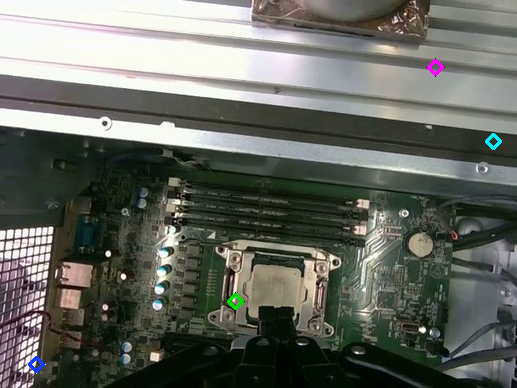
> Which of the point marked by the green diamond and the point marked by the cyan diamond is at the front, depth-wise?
The point marked by the cyan diamond.
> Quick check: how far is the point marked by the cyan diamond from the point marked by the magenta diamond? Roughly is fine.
About 9 inches.
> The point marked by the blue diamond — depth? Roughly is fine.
About 9 inches.
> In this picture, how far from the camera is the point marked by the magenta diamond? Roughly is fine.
About 11 inches.
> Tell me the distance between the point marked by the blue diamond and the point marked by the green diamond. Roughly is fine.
About 6 inches.
